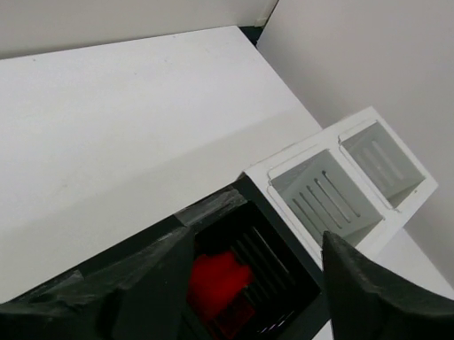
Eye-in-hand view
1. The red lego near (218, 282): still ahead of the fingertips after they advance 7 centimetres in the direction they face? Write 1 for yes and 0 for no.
0
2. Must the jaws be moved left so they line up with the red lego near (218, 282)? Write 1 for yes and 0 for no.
1
